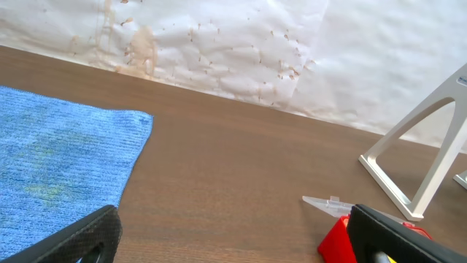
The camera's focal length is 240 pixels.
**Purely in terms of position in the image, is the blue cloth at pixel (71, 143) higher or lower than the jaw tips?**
higher

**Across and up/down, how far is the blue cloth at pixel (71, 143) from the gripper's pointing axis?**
0.231 meters left, then 0.085 meters down

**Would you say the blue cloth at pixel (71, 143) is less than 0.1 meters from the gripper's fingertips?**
no

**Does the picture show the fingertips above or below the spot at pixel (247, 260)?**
above

